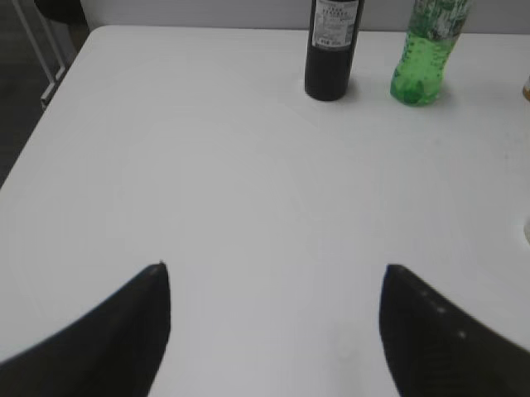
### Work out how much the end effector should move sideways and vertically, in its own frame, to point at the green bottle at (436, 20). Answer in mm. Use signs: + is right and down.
(182, -82)

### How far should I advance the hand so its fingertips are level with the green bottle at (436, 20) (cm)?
38.6

